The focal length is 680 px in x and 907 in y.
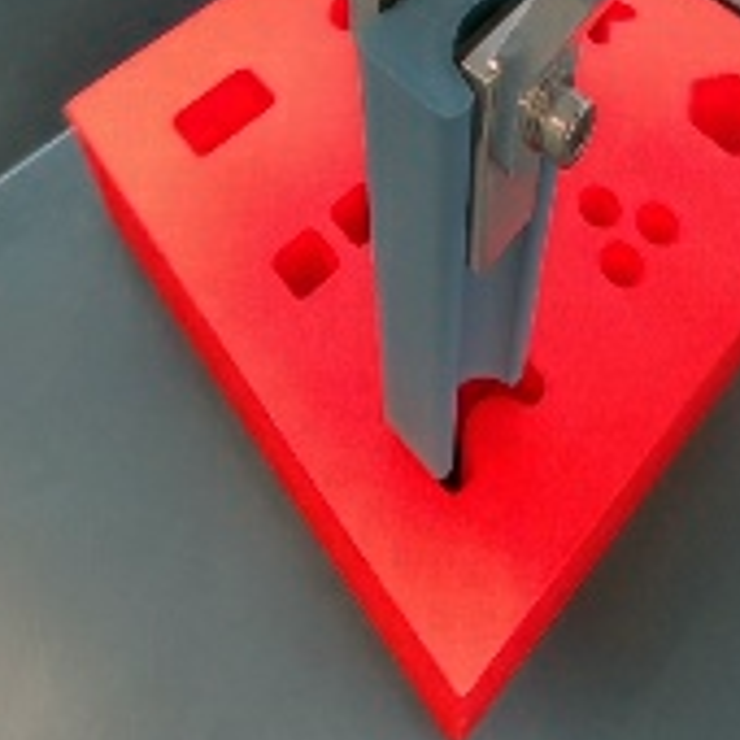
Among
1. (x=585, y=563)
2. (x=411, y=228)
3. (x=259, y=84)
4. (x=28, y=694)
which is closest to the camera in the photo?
(x=411, y=228)

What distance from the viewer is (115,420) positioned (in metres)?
0.269

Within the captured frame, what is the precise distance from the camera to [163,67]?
0.279 meters

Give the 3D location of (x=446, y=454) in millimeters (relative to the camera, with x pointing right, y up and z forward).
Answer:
(21, -17, 183)

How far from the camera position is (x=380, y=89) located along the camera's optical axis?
12.1 centimetres

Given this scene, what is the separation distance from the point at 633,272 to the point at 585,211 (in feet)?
0.084

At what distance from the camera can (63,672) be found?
230 mm

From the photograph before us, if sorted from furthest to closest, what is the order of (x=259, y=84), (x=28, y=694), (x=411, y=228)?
(x=259, y=84)
(x=28, y=694)
(x=411, y=228)

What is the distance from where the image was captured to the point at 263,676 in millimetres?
224

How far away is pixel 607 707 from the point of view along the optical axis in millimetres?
211

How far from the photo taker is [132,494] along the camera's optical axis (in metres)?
0.255

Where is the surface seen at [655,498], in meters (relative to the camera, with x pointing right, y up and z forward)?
(0.102, -0.034, 0.238)

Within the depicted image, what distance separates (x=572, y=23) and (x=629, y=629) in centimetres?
16.7

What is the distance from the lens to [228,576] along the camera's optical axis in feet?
0.785

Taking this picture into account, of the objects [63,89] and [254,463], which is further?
[63,89]

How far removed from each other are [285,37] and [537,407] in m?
0.163

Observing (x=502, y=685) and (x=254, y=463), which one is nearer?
(x=502, y=685)

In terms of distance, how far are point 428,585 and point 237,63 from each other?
18.1 cm

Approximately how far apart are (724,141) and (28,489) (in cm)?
29.3

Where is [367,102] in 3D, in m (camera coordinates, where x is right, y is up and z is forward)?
(0.000, 0.038, 0.126)

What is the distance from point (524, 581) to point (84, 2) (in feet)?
0.937

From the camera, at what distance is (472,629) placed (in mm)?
176

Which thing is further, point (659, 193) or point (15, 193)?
point (15, 193)
